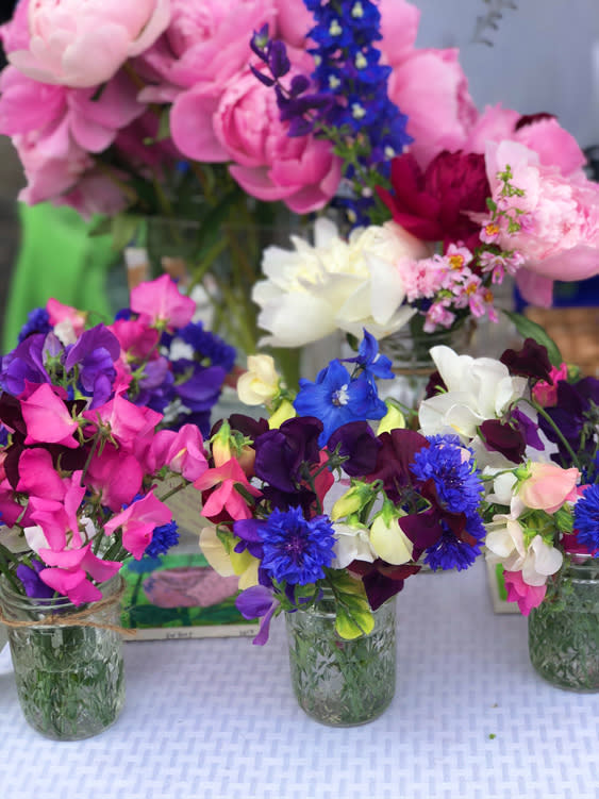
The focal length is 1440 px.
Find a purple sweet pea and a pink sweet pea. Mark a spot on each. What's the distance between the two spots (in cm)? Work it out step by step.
Purple sweet pea: at (258, 609), depth ~ 84.8 cm
Pink sweet pea: at (77, 572), depth ~ 81.8 cm
Offset in the image plane ~ 10.5 cm
Depth offset = 84.8 - 81.8 = 3.0 cm
Distance = sqrt(offset in the image plane**2 + depth offset**2) = sqrt(10.5**2 + 3.0**2) = 10.9 cm
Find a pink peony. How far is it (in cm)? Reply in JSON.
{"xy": [256, 144], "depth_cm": 113.6}
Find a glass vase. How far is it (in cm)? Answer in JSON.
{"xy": [342, 665], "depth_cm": 88.6}
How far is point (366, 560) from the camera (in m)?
0.82
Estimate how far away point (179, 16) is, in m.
1.17
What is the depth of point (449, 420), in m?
0.87
